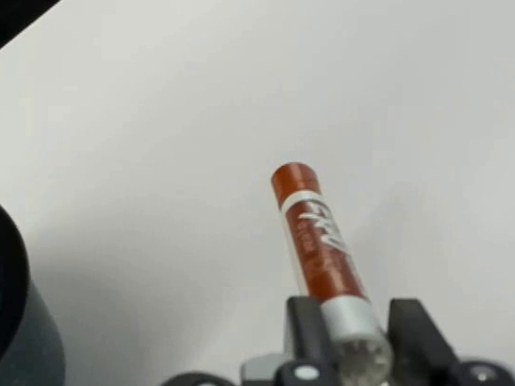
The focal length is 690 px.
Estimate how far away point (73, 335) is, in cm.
31.8
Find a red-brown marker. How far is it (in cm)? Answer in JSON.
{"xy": [323, 249], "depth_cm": 20.1}
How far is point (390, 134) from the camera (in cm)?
37.1
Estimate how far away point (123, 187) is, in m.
0.355
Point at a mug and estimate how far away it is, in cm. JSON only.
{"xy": [33, 364], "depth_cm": 25.2}
